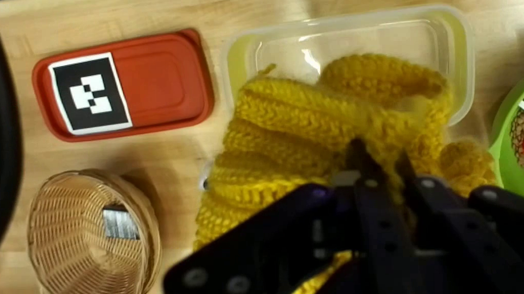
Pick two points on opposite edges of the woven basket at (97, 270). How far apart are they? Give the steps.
Physical size ≈ 17.3 cm
Edges: (28, 242), (159, 242)
Apparent size = 159 − 28 = 131 px
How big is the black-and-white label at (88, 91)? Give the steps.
Physical size ≈ 9.8 cm
Edges: (80, 57), (99, 132)
Apparent size = √((99 − 80)² + (132 − 57)²) = 77 px
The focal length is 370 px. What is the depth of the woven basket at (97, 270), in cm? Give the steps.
Distance from the camera = focal length × physical size / apparent size = 370 × 17.3 / 131 = 48.9 cm
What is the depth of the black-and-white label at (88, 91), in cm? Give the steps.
Distance from the camera = focal length × physical size / apparent size = 370 × 9.8 / 77 = 47.1 cm
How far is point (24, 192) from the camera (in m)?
0.550
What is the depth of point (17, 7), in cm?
47.1
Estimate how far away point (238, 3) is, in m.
0.422
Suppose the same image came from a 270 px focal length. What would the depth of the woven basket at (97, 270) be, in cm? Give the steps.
Distance from the camera = focal length × physical size / apparent size = 270 × 17.3 / 131 = 35.7 cm
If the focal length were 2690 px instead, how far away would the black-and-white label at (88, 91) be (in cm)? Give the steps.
Distance from the camera = focal length × physical size / apparent size = 2690 × 9.8 / 77 = 342.4 cm
